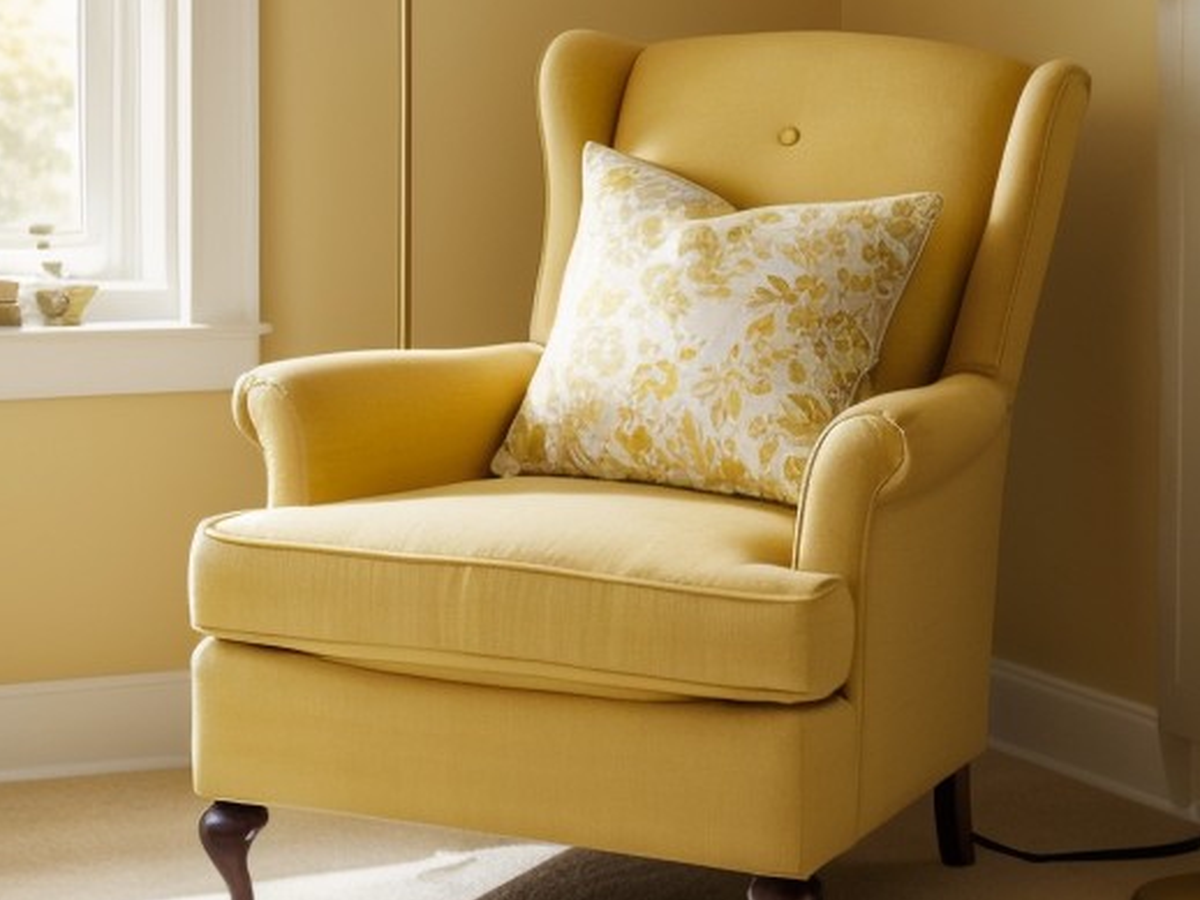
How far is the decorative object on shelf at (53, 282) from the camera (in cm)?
386.3
